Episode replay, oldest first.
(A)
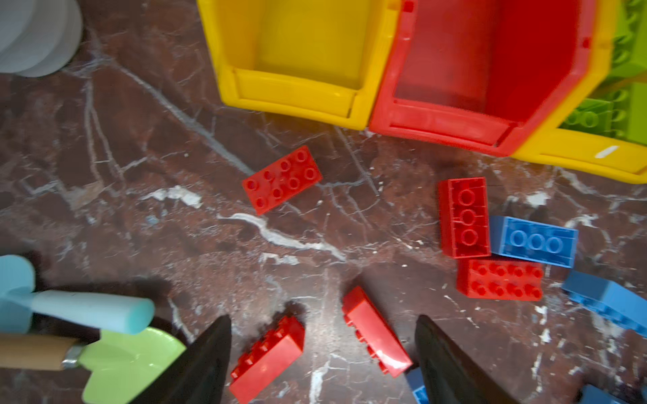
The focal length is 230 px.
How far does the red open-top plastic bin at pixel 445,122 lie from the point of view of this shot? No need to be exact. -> 7 inches
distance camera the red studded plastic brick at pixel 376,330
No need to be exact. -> 7 inches
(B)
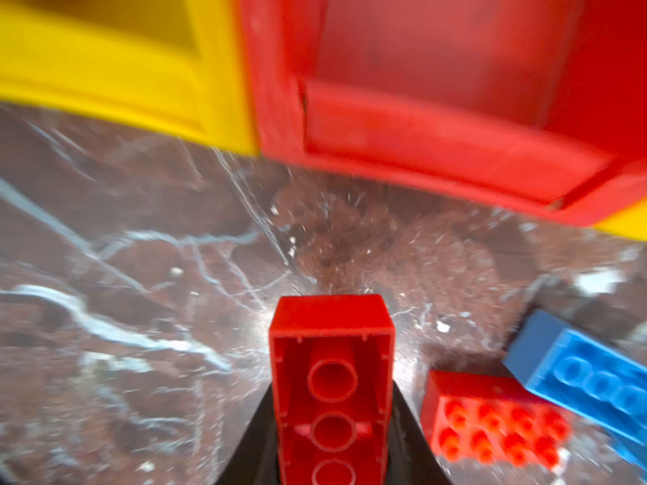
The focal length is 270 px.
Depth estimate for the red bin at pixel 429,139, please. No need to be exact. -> 3 inches
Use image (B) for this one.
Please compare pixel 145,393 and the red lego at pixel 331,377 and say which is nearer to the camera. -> the red lego at pixel 331,377
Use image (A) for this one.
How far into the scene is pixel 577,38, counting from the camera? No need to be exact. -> 6 inches
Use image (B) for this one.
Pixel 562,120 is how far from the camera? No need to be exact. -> 4 inches
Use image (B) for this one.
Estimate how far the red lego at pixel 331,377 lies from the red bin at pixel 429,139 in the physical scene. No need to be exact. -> 3 inches
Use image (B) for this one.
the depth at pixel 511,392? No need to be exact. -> 5 inches
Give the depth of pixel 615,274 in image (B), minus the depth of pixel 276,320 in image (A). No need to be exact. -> -3 inches
